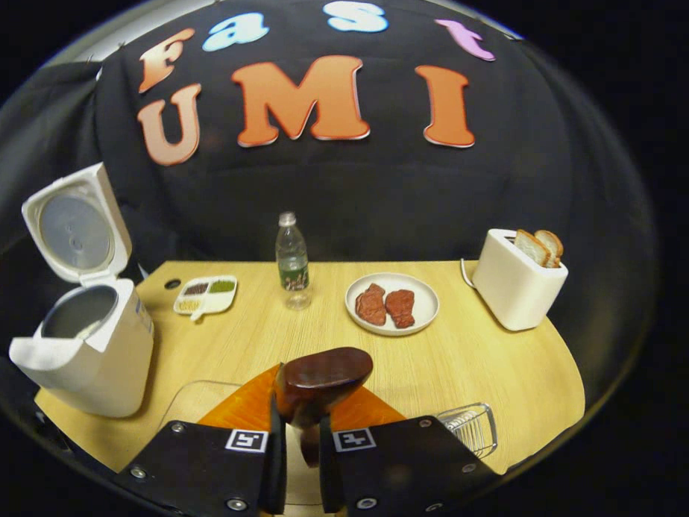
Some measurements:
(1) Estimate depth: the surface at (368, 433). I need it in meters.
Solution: 0.067 m
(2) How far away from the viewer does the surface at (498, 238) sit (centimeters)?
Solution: 43.7 cm
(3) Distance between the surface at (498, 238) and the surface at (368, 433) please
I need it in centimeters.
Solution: 50.5 cm
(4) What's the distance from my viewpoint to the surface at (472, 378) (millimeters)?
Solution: 304 mm
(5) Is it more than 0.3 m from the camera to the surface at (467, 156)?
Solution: Yes
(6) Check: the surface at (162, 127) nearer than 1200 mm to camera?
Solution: Yes
